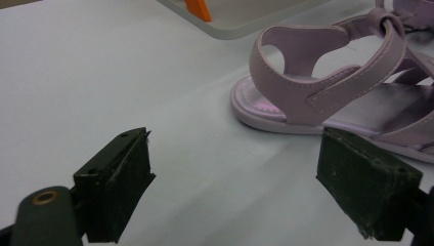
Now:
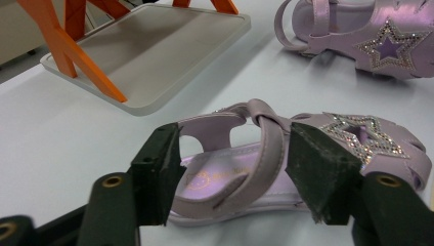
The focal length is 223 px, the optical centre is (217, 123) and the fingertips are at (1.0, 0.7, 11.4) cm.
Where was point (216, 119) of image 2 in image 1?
[319, 33]
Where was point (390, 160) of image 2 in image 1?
out of view
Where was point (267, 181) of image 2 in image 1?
[361, 90]
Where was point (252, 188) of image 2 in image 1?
[347, 88]
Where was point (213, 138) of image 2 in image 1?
[298, 63]
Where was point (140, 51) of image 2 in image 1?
out of view
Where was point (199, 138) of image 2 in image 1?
[285, 56]
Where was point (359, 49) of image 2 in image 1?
out of view
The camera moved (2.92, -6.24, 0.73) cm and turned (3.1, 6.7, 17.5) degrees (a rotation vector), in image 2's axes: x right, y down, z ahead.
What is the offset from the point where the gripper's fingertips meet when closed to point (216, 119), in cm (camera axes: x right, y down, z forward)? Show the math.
In image 1: (319, 33)
Lens distortion: small
With the camera's turn undone = (319, 33) rotated by (-3.1, -6.7, -17.5) degrees = (260, 29)
Disparity in y = 29 - 119 = -90 px
Pixels from centre = 29 - 123 = -94 px
Depth = (focal length × move down - pixels from centre × move ahead) / disparity = (223 × (-6.24) - (-94) × 0.73) / (-90) = (-1391.52 - (-68.62)) / (-90) = -1322.9 / (-90) = 14.7 cm
Right of the camera = (x - centre x) × depth / focal length = (216 - 217) × 14.7 / 223 = -0.1 cm
Down from the camera = (y - centre y) × depth / focal length = (119 - 123) × 14.7 / 223 = -0.3 cm
Offset = (right, down, depth) - fingertips = (-0.1, -0.3, 14.7) - (1.0, 0.7, 11.4) = (-1.1, -1.0, 3.3) cm
Would closing now pinch that exact spot? no
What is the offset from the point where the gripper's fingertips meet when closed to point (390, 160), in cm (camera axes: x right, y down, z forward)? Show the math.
In image 1: out of view, so can't triangulate
Estimated depth ≈ 10.3 cm
Right of the camera = (x - centre x) × depth / focal length = (390 - 217) × 10.3 / 223 = 8.0 cm
Down from the camera = (y - centre y) × depth / focal length = (160 - 123) × 10.3 / 223 = 1.7 cm
Offset = (right, down, depth) - fingertips = (8.0, 1.7, 10.3) - (1.0, 0.7, 11.4) = (7.0, 1.0, -1.1) cm
Would closing now pinch that exact spot? no
